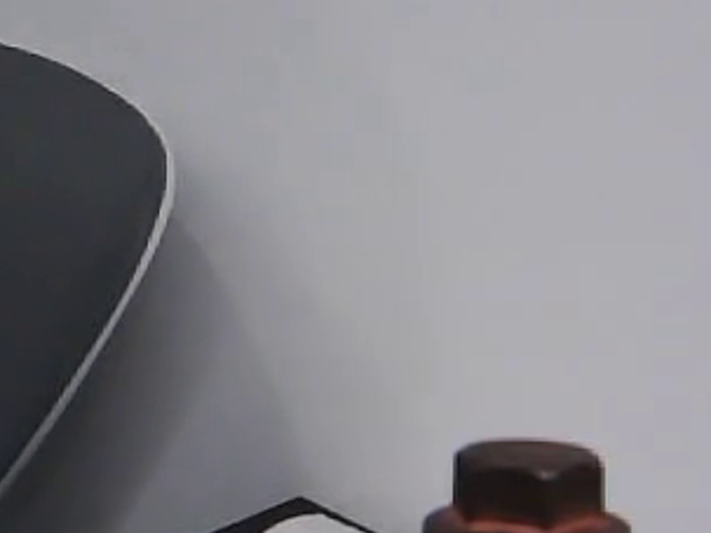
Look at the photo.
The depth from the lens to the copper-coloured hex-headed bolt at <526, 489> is 4 inches.
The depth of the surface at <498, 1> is 28 inches.
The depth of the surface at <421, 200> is 31 inches.
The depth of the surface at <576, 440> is 29 inches.
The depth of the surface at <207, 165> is 34 inches.
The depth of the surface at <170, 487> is 37 inches.
